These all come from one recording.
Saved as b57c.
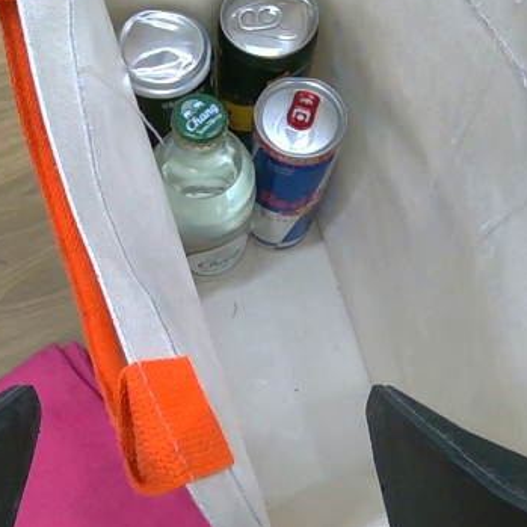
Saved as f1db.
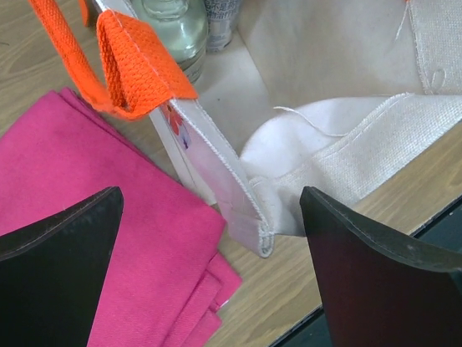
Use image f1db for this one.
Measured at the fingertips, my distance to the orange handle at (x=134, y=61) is seven centimetres.
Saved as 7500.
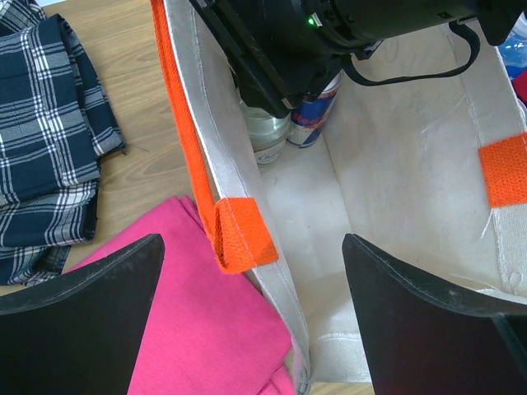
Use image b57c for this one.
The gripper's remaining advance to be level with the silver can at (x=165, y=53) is twenty-three centimetres.
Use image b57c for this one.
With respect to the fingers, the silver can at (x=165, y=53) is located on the left.
